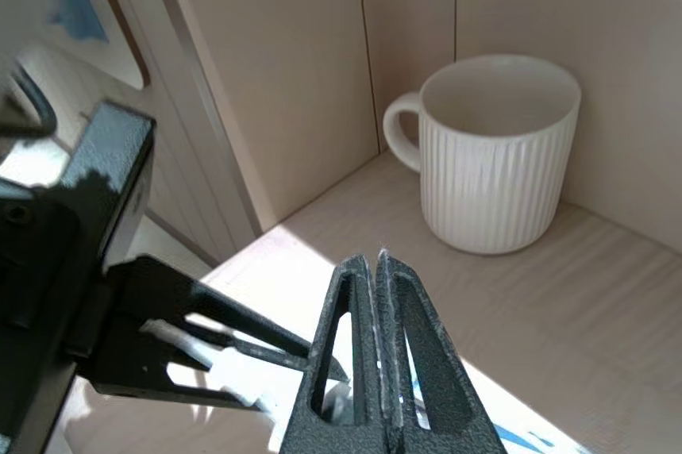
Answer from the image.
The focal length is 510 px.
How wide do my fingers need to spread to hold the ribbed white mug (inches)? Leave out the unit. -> 3.9
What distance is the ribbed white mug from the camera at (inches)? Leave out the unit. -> 10.8
